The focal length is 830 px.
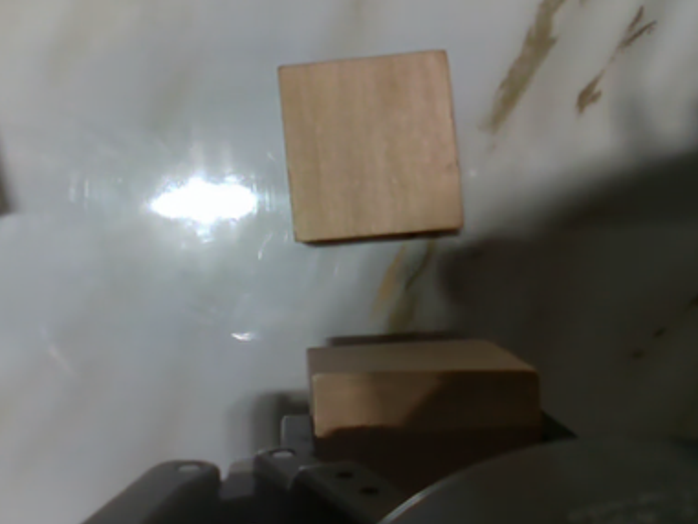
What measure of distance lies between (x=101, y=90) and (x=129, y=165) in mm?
27

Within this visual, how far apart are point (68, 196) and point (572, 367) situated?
179 mm

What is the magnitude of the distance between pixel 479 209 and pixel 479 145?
0.022 m

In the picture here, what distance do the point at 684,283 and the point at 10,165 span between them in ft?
0.755

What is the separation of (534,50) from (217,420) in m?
0.164

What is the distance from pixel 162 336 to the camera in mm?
278

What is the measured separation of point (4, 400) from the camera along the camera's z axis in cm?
27.5

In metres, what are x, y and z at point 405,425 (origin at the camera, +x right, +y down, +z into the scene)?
(0.012, 0.034, 0.176)

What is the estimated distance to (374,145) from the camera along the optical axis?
233mm

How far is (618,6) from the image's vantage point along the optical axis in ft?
0.937

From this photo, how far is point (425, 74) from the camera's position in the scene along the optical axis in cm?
23.3

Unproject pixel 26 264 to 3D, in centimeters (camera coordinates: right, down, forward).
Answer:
(-11.0, 0.1, 27.5)

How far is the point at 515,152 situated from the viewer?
0.933 feet

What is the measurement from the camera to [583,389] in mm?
286

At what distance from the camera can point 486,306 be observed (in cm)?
28.5

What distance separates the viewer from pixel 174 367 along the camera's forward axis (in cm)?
27.9

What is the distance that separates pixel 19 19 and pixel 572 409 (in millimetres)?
229

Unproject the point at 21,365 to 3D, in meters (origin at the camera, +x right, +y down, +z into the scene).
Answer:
(-0.112, 0.035, 0.275)
